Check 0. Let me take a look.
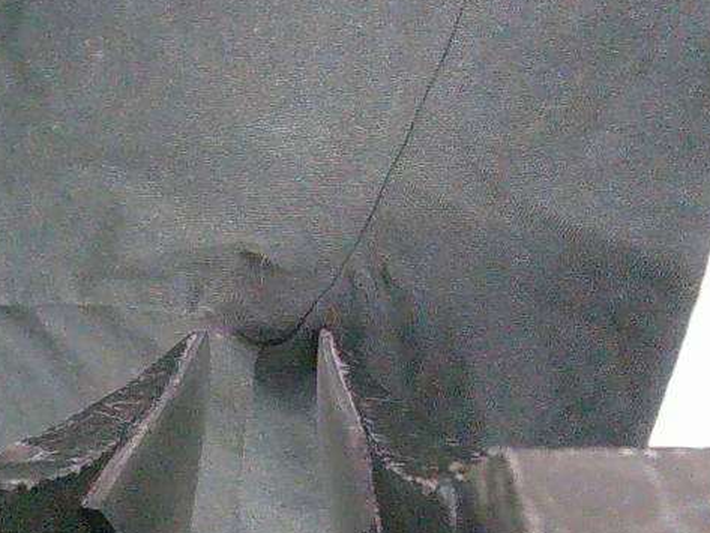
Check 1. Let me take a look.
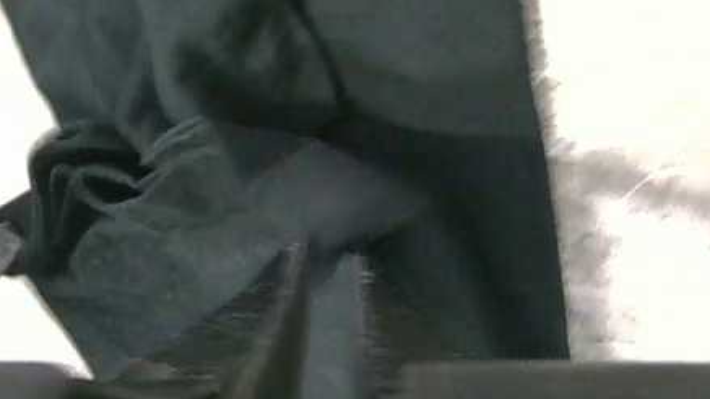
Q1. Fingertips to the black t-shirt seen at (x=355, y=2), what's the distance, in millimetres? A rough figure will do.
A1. Approximately 72 mm.

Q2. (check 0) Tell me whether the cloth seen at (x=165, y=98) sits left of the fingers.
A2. Yes

